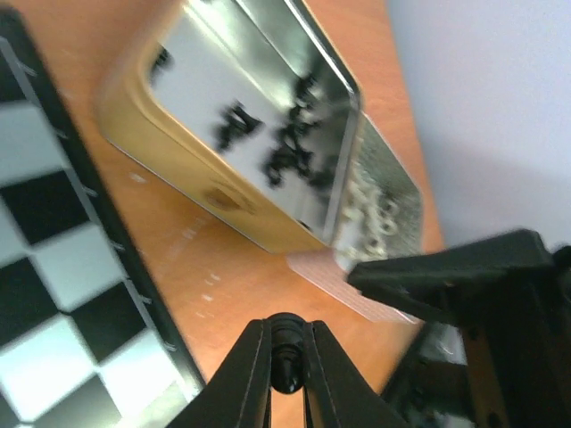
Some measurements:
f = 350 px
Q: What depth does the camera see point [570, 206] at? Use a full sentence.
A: From the viewpoint of this photo, point [570, 206] is 568 mm away.
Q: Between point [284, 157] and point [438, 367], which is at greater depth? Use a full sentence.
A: In terms of distance to the camera, between point [284, 157] and point [438, 367] the larger belongs to point [438, 367].
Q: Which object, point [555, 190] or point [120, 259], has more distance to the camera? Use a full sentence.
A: Ranking point [555, 190] and point [120, 259] by depth, the farther comes out as point [555, 190].
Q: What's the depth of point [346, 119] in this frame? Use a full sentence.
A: The picture puts point [346, 119] at a depth of 350 mm.
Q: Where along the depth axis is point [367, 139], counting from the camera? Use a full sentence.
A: The z-distance from the camera to point [367, 139] is 388 mm.
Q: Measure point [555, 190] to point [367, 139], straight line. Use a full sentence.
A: Point [555, 190] and point [367, 139] sit about 408 mm from each other.
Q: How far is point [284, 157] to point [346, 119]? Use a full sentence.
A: The segment joining point [284, 157] and point [346, 119] has a length of 89 mm.
